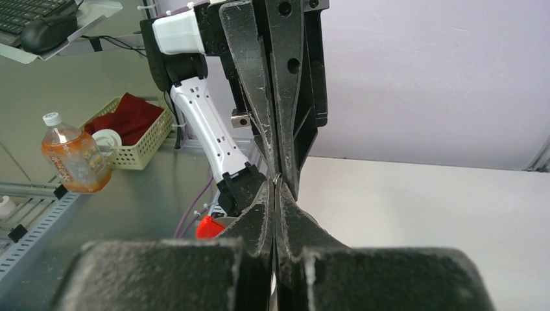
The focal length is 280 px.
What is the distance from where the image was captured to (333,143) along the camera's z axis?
831mm

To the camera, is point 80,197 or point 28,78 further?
point 28,78

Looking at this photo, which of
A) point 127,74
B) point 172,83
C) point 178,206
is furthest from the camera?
point 127,74

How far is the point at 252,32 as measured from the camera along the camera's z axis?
16.8 centimetres

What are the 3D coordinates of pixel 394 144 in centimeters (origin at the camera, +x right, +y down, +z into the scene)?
(33.6, -3.1, 80.4)

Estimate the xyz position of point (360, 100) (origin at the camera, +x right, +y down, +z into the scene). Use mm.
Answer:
(218, -145, 736)

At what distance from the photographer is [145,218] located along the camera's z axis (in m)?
0.617

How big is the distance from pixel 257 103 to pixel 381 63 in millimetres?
595

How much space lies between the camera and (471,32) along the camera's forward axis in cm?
60.3

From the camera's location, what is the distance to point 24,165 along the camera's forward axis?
798 mm

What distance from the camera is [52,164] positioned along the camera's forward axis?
24.26 inches

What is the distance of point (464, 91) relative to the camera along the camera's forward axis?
0.682 m

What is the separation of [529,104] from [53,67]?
57.75 inches

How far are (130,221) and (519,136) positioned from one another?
998 mm

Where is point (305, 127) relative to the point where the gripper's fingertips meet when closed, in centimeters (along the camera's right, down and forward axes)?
(2.3, -3.7, 5.8)

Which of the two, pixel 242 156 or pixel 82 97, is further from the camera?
pixel 82 97

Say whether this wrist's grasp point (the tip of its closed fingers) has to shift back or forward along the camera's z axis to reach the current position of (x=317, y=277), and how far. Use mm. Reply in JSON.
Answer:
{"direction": "back", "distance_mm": 118}

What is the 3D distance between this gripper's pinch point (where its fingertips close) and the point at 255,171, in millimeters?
377

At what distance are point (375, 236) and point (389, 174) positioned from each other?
209mm

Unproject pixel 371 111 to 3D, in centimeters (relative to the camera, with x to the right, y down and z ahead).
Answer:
(25.4, -11.9, 74.9)

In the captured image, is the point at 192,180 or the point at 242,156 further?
the point at 192,180

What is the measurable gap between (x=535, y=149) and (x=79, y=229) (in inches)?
45.48

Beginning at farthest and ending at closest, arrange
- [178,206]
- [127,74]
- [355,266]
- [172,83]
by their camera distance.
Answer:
[127,74]
[178,206]
[172,83]
[355,266]

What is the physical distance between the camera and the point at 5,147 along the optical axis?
48.55 inches

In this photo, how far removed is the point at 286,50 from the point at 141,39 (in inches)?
25.30

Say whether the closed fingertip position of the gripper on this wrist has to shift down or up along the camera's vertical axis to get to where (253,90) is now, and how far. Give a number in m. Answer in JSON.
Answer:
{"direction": "up", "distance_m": 0.057}

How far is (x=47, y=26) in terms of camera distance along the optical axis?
45.5 cm
